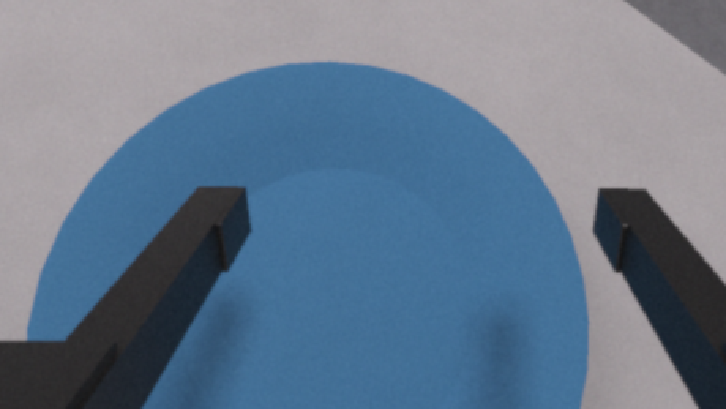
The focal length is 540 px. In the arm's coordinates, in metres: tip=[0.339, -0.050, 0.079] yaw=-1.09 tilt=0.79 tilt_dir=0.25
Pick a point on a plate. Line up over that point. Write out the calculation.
Plate: at (343, 256)
Where the gripper would land if lowered straight down: (373, 266)
Error right in the image ≈ -0.012 m
Error up in the image ≈ 0.004 m
Image right, in the arm's axes = (cos(yaw), sin(yaw)) = (cos(-1.09), sin(-1.09)) = (0.462, -0.887)
Image up, in the arm's axes = (-sin(yaw), cos(yaw)) = (0.887, 0.462)
Move = error right × image right + error up × image up = -0.012 × (0.462, -0.887) + 0.004 × (0.887, 0.462) = (-0.002, 0.012) m
Target = tip + move = (0.339, -0.050) + (-0.002, 0.012) = (0.337, -0.038) m
Distance to move = √((-0.002)² + 0.012²) = 0.012 m
Lined up to begin with (within 0.02 m)? 0.012 < 0.02, so yes
